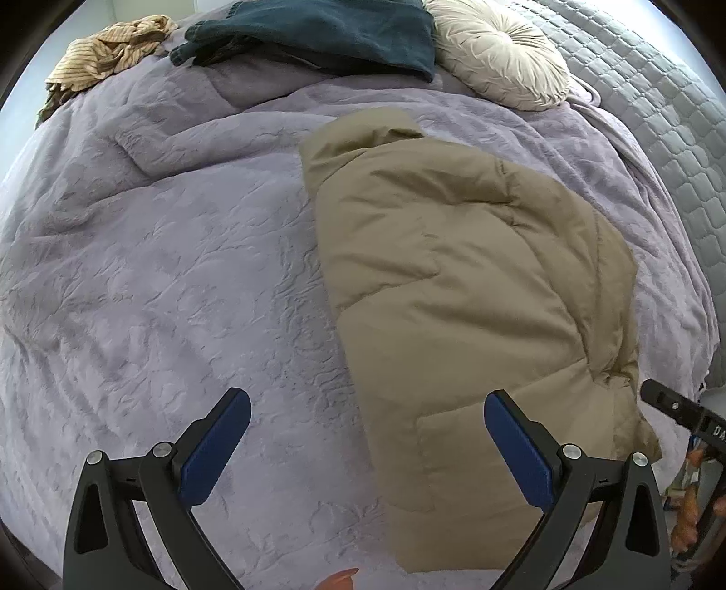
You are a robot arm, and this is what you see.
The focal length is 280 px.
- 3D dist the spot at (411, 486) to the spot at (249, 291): 19.8 cm.
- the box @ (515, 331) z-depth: Not in frame.
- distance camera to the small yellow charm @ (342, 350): Can't see any small yellow charm.
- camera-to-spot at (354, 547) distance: 17.4 cm.
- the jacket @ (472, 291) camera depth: 15.2 cm.
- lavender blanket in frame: Yes.
